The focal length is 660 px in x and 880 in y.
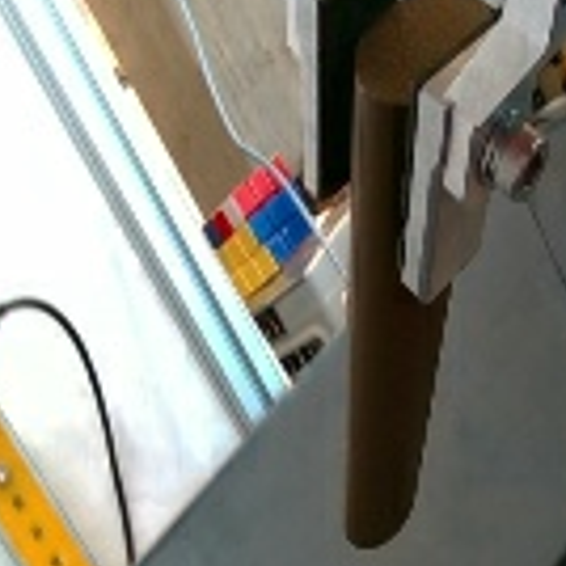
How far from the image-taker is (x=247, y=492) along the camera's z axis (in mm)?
443

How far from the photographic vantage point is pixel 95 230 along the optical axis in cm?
53.0

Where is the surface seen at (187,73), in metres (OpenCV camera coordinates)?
(-0.416, -0.697, 3.061)

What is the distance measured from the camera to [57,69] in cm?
52.0

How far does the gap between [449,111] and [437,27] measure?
29 millimetres

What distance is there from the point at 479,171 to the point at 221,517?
361 millimetres

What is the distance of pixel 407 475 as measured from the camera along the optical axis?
0.651 feet

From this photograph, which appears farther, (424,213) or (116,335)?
(116,335)

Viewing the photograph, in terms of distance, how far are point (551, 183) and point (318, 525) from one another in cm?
29.6

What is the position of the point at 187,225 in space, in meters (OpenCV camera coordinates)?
(-0.074, -0.033, 0.537)

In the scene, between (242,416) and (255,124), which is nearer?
(242,416)

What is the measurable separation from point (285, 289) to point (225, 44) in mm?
1741

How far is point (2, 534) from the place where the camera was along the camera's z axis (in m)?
0.450

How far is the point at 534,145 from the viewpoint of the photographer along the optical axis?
0.342ft

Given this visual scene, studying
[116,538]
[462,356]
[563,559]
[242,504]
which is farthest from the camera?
[116,538]

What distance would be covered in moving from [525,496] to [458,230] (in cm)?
33.7

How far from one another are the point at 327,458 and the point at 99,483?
0.185m

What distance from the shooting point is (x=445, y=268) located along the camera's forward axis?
0.409 ft

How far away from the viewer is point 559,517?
403 mm

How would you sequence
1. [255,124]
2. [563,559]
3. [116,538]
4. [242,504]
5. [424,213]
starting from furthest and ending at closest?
[255,124]
[116,538]
[242,504]
[563,559]
[424,213]

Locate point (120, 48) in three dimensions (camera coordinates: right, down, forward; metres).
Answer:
(-0.759, -0.826, 3.268)

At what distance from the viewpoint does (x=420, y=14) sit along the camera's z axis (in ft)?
0.436

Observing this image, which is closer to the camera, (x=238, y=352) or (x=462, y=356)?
(x=462, y=356)
